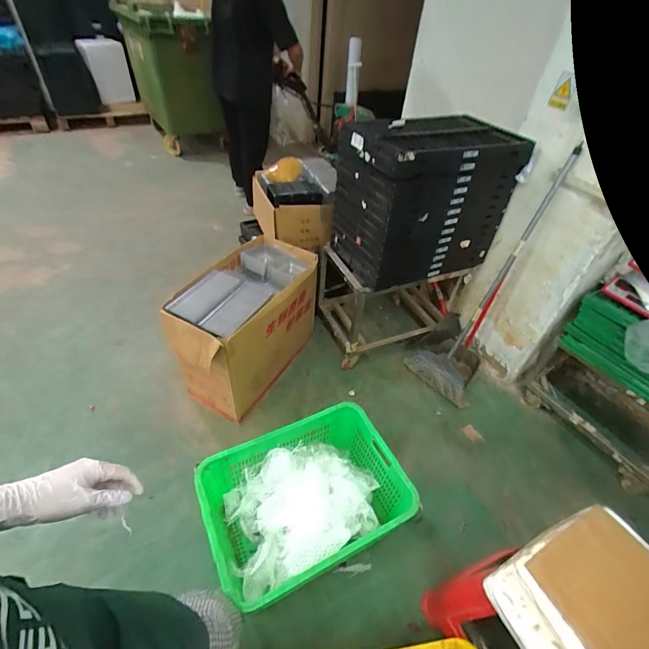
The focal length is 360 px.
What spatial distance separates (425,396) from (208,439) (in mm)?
951

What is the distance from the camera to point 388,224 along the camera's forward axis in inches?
49.53

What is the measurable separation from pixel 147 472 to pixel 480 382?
149.5 centimetres

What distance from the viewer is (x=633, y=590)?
0.707 m

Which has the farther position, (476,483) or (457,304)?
(457,304)

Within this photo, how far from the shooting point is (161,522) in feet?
4.016

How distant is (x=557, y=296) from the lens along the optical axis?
1.410 meters

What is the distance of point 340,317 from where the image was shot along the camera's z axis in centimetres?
196.5

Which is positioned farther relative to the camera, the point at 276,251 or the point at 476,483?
the point at 276,251

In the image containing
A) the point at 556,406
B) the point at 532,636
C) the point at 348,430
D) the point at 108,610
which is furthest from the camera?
the point at 556,406

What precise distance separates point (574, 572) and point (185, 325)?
117.7 cm

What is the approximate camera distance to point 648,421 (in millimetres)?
1565

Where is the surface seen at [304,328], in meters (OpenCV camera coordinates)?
(-0.093, 0.016, 1.670)

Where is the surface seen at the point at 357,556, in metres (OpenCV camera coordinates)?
(0.106, 0.738, 1.157)

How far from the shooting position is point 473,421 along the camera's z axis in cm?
157.2

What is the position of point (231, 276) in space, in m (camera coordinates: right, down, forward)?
(-0.387, -0.199, 1.513)

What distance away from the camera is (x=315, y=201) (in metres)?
1.932

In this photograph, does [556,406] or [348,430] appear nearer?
[348,430]

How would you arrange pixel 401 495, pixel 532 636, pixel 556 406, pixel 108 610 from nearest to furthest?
pixel 108 610 → pixel 532 636 → pixel 401 495 → pixel 556 406

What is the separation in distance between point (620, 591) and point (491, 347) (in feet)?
3.779

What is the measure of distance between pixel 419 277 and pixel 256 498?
1038 mm

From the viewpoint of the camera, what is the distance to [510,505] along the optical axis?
129.8 cm

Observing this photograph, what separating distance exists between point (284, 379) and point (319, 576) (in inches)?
32.44
